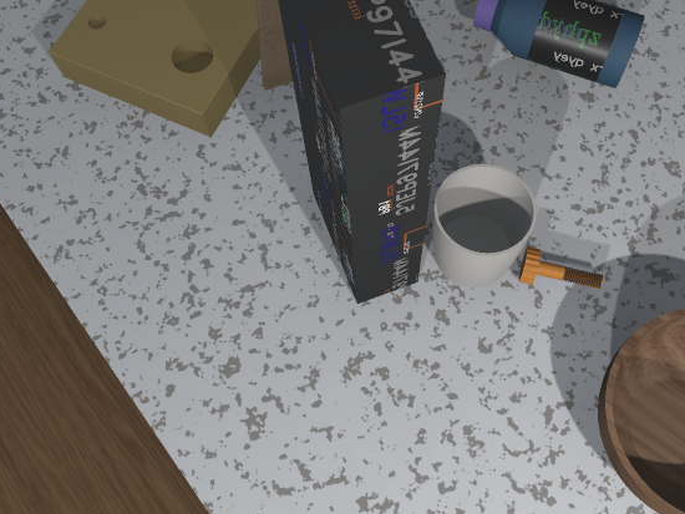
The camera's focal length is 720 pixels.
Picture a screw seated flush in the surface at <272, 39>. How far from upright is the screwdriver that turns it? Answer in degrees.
67 degrees
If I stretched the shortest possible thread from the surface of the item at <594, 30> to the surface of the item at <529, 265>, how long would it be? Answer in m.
0.140 meters
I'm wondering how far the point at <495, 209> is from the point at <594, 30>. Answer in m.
0.144 meters
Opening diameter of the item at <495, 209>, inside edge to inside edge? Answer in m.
0.058 meters
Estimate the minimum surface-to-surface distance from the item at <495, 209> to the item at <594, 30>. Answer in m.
0.121 meters
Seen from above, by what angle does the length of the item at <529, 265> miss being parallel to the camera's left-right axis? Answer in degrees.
15 degrees
